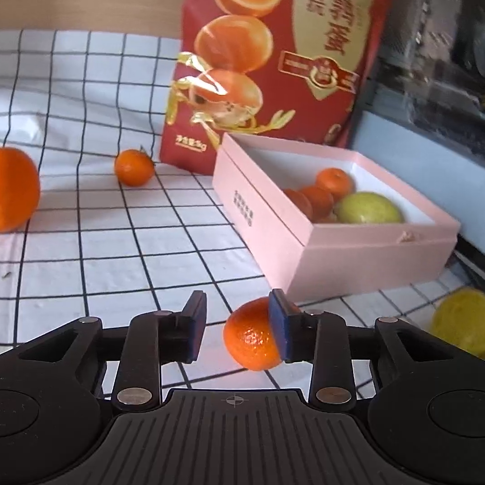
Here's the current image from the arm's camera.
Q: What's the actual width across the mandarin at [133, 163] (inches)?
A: 1.6 inches
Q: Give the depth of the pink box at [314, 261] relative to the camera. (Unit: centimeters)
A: 23.1 centimeters
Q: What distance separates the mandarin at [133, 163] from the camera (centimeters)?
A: 35.0 centimeters
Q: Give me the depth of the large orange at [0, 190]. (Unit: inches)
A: 8.1 inches
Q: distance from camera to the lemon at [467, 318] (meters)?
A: 0.187 meters
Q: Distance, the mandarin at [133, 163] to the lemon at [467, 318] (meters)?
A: 0.341 meters
